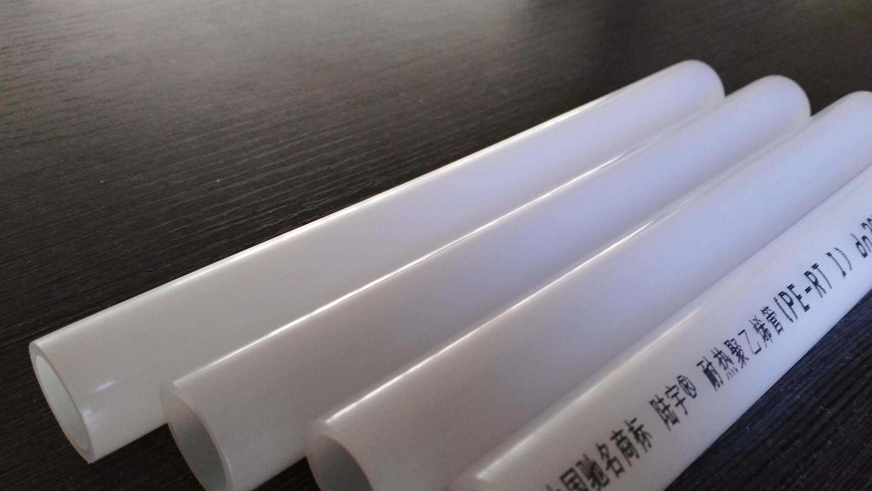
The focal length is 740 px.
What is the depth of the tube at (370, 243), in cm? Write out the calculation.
Edge pixels: (52, 409), (714, 73)
True size ~ 15.8 cm
Size in the image = sqrt((714 - 52)**2 + (409 - 73)**2) = 742 px
Depth = focal length * true size / size in the image = 740 * 15.8 / 742 = 15.8 cm
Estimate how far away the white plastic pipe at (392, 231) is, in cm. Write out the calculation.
Edge pixels: (52, 410), (715, 73)
True size ~ 15.8 cm
Size in the image = sqrt((715 - 52)**2 + (410 - 73)**2) = 744 px
Depth = focal length * true size / size in the image = 740 * 15.8 / 744 = 15.7 cm
